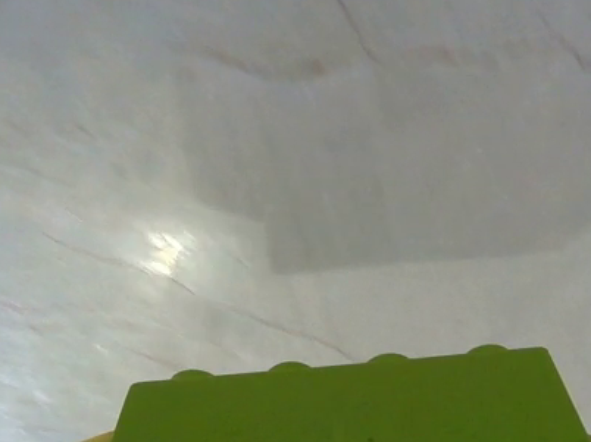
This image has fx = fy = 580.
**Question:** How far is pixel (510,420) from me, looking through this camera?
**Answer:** 2.9 inches.

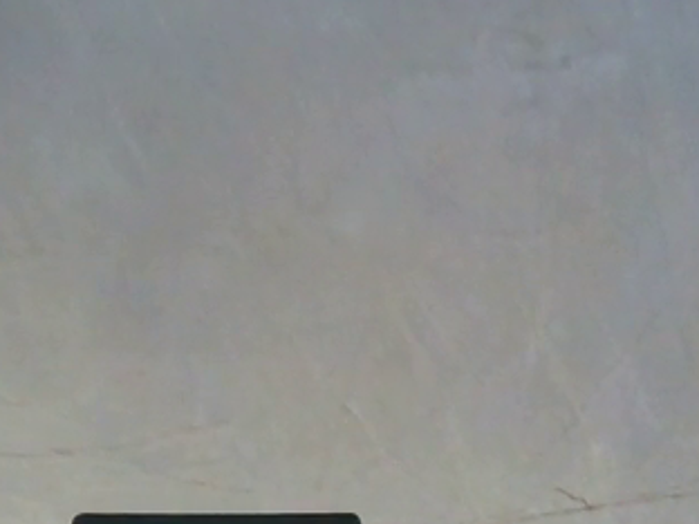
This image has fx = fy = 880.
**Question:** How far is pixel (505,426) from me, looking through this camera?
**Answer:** 6.4 inches.

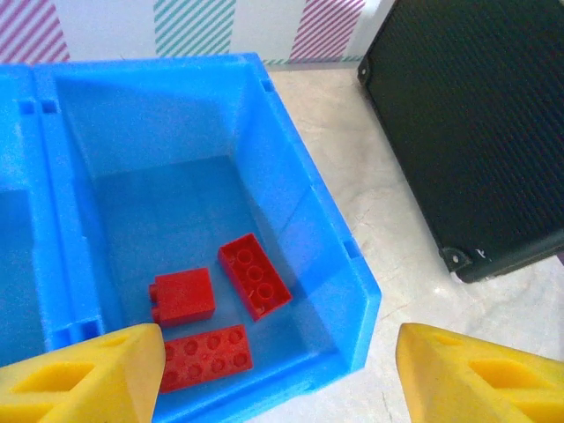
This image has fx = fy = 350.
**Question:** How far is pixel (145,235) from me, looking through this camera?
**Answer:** 11.4 inches.

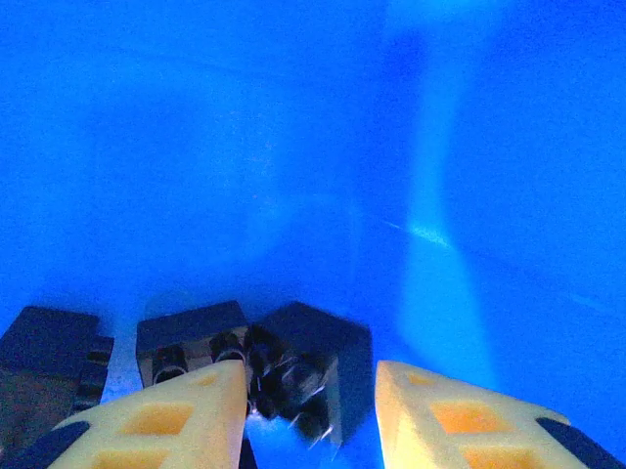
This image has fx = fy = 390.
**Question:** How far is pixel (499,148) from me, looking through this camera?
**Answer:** 3.4 inches.

